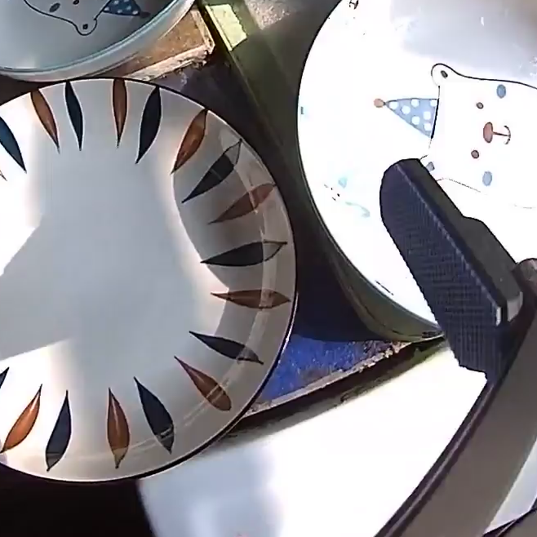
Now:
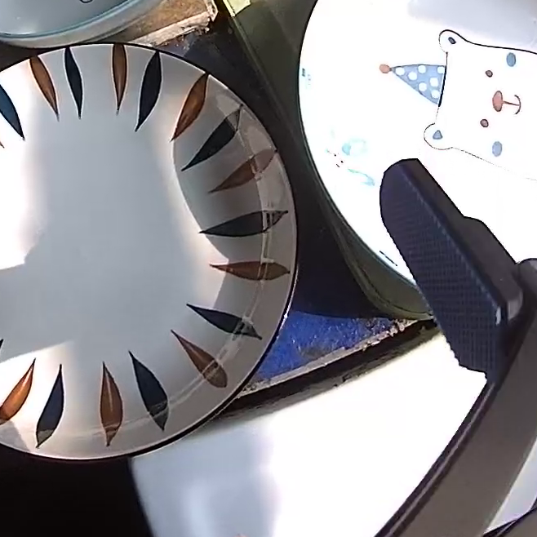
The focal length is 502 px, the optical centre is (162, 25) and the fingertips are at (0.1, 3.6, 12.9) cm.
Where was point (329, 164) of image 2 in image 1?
[326, 197]
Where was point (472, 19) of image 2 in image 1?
[464, 53]
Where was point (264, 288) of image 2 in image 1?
[265, 315]
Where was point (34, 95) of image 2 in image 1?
[35, 128]
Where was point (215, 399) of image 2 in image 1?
[219, 422]
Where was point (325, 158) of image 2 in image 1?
[322, 192]
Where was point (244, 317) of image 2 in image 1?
[246, 344]
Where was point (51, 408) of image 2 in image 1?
[58, 433]
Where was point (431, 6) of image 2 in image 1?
[424, 41]
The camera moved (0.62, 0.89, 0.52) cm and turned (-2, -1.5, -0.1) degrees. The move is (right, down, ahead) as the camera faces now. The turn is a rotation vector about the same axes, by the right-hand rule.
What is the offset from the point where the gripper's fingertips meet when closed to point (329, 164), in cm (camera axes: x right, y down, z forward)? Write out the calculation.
Same point in image 1: (326, 197)
Lens distortion: too large to triangulate
Depth by eye ≈ 17.0 cm
Right of the camera ≈ 6.0 cm
Down from the camera ≈ 5.0 cm
From the fingertips = (right, down, depth) − fingertips = (6.0, 5.0, 17.0) − (0.1, 3.6, 12.9) = (5.9, 1.4, 4.1) cm
Between the fingers? no
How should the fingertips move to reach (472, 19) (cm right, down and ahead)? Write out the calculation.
Same point in image 1: (464, 53)
Lens distortion: too large to triangulate
Depth by eye ≈ 20.8 cm
Right of the camera ≈ 14.9 cm
Down from the camera ≈ -0.3 cm
From the fingertips = (right, down, depth) − fingertips = (14.9, -0.3, 20.8) − (0.1, 3.6, 12.9) = (14.8, -3.9, 7.9) cm
Between the fingers? no
